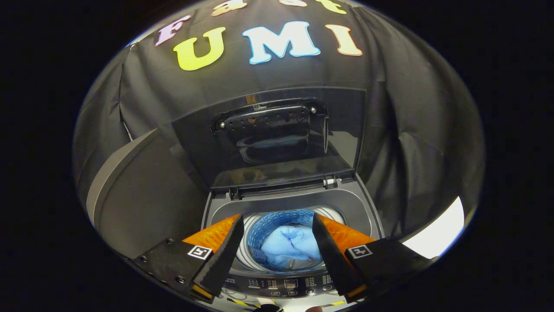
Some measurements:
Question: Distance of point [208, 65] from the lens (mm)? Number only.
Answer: 481

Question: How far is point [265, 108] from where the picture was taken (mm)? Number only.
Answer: 214

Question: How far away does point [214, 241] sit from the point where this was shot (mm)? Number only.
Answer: 87

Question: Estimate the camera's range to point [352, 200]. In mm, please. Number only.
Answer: 248

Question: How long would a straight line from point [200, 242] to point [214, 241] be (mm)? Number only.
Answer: 12

